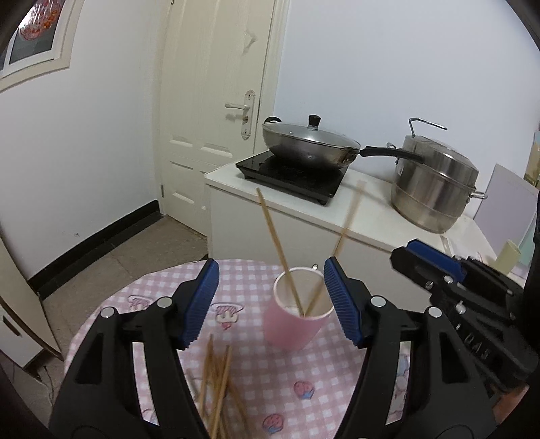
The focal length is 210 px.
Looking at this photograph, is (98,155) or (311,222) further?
(98,155)

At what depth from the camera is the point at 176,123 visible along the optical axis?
120.1 cm

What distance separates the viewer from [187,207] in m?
1.48

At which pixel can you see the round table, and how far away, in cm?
(142, 290), 29.9 cm

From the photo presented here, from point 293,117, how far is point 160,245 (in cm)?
121.8

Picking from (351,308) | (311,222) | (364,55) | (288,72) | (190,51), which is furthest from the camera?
(190,51)

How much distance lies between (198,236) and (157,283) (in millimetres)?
1229

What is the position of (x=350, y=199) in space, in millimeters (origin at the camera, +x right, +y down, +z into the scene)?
(230, -26, 579)

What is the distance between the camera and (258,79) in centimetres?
85.4

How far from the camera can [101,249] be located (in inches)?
44.96

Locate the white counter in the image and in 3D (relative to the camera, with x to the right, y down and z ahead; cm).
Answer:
[371,223], at (24.9, 3.7, 47.8)

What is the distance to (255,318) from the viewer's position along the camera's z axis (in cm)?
30.1

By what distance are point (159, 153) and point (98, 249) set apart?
883mm

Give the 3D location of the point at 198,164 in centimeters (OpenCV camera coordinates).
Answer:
(-46.0, -27.9, 124.9)

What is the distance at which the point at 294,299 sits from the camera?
0.27 m

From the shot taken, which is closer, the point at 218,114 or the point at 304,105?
the point at 304,105

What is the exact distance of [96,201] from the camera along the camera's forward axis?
1088 mm

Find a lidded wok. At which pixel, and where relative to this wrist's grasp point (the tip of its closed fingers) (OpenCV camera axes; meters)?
(311, 145), offset (0.100, -0.195, 0.382)

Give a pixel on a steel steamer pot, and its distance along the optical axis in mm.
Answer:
[435,189], 433 mm

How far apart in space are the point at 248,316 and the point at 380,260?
32.3cm

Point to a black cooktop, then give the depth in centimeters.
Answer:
(294, 176), 56.1 centimeters

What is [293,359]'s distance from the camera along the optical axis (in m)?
0.24

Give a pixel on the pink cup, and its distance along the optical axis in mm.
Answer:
[297,321], 206 mm
